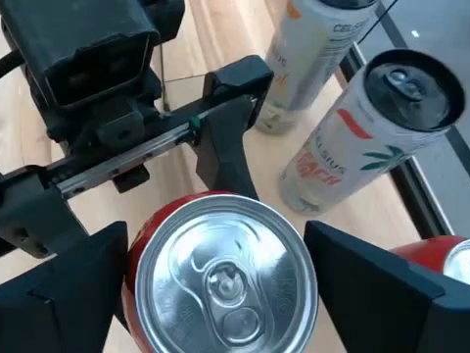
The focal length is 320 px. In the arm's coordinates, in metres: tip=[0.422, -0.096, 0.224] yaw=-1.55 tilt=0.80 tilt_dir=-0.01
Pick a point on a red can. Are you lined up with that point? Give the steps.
Red can: at (468, 259)
Spot straight below the gripper: (223, 232)
Offset right in the image ≈ 0.145 m
Offset up in the image ≈ 0.005 m (as if seen from straight overhead; perspective puts the point's pixel below the landing spot)
Image right, in the arm's axes = (cos(yaw), sin(yaw)) = (cos(-1.55), sin(-1.55)) = (0.021, -1.000)
Image up, in the arm's axes = (-sin(yaw), cos(yaw)) = (1.000, 0.021)
Move = offset right · image right + offset up · image up = 0.145 · (0.021, -1.000) + 0.005 · (1.000, 0.021) = (0.008, -0.145) m
Target = tip + move = (0.422, -0.096) + (0.008, -0.145) = (0.430, -0.241) m
Length of the move = √(0.008² + (-0.145)²) = 0.145 m
Lined up (within 0.02 m)? 0.145 ≥ 0.02, so no
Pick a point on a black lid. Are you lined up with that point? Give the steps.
Black lid: at (413, 88)
Spot straight below the gripper: (223, 232)
Offset right in the image ≈ 0.113 m
Offset up in the image ≈ 0.091 m
Image right, in the arm's axes = (cos(yaw), sin(yaw)) = (cos(-1.55), sin(-1.55)) = (0.021, -1.000)
Image up, in the arm's axes = (-sin(yaw), cos(yaw)) = (1.000, 0.021)
Move = offset right · image right + offset up · image up = 0.113 · (0.021, -1.000) + 0.091 · (1.000, 0.021) = (0.093, -0.111) m
Target = tip + move = (0.422, -0.096) + (0.093, -0.111) = (0.515, -0.207) m
Length of the move = √(0.093² + (-0.111)²) = 0.145 m
Lined up (within 0.02 m)? 0.145 ≥ 0.02, so no
